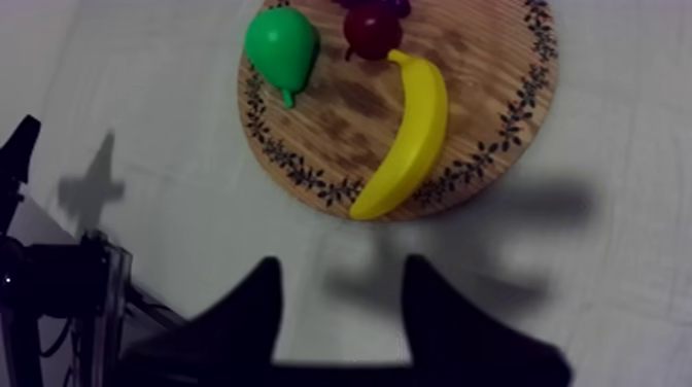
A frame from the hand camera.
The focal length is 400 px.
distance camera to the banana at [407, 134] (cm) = 28
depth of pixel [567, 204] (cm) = 28
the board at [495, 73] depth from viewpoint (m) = 0.30
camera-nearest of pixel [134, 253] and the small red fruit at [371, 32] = small red fruit at [371, 32]
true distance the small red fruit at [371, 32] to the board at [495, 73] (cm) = 11
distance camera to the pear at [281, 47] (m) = 0.33
